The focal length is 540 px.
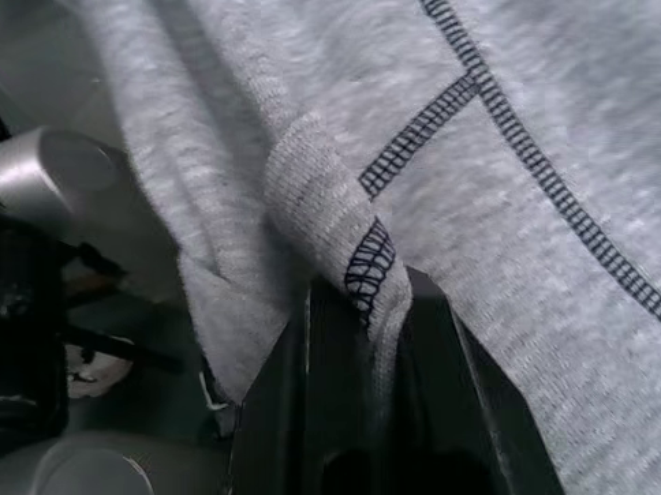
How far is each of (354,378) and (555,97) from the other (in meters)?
0.080

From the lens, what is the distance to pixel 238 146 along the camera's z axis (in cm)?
11.5

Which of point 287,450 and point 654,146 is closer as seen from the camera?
point 287,450

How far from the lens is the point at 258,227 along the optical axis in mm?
101

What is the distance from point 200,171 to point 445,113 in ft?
0.166

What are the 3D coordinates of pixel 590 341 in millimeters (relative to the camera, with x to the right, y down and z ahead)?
(45, 16, 95)

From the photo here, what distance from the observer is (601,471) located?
0.087 metres

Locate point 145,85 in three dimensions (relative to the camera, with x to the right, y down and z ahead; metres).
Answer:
(-0.039, -0.034, 0.112)

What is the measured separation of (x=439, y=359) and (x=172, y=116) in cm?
7.7

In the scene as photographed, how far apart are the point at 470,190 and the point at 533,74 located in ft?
0.107

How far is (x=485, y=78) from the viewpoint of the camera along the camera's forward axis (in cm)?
11.0

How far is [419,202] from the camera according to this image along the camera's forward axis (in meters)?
0.101

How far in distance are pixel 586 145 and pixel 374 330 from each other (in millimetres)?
69

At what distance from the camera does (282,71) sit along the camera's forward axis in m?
0.108

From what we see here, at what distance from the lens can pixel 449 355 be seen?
7.1 cm

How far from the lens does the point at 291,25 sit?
0.113m

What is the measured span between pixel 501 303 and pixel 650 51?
0.211 ft

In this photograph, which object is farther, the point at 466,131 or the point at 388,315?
the point at 466,131

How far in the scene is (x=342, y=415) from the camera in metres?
0.065

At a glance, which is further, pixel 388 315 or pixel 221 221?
pixel 221 221

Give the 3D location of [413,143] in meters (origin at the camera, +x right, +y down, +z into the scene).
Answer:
(0.016, -0.020, 0.104)
